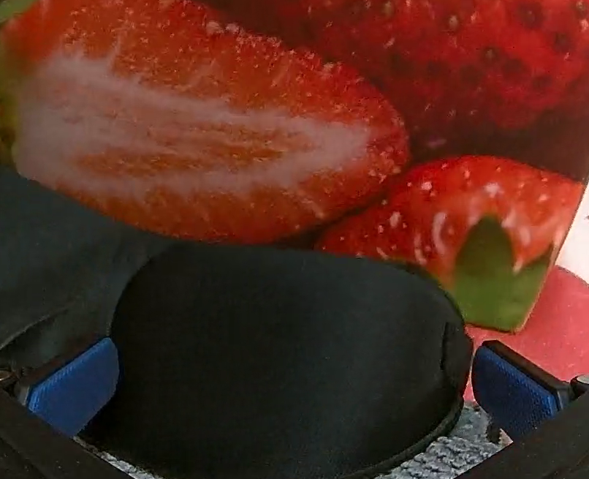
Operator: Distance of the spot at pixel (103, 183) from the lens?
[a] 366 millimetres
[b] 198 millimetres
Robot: [b]
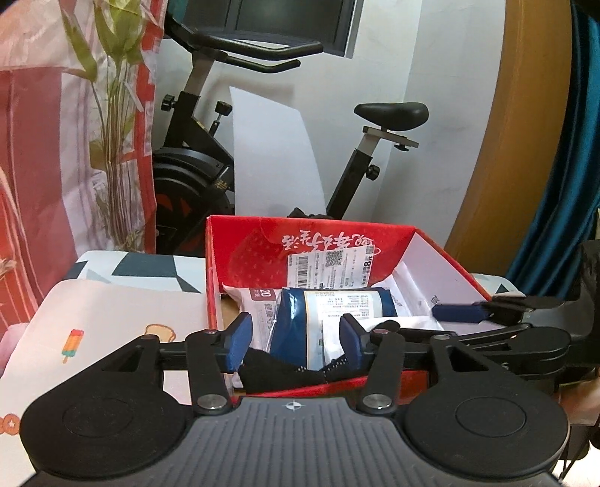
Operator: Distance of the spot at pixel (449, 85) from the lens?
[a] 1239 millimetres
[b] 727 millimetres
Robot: [b]
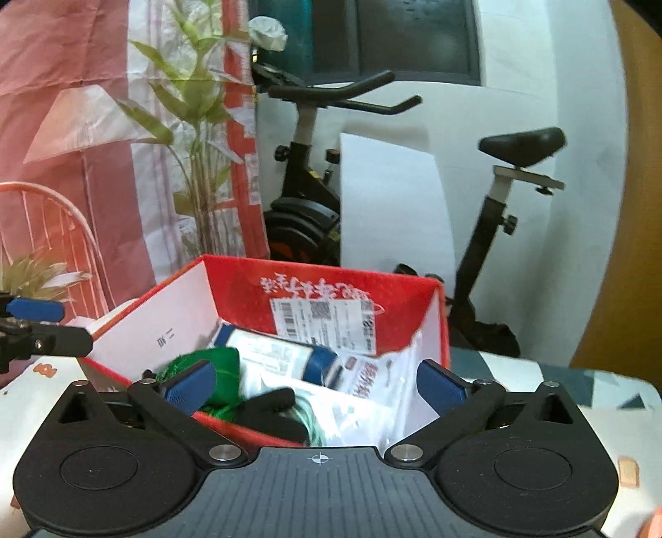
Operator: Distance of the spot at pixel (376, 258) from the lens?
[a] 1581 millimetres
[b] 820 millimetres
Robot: [b]
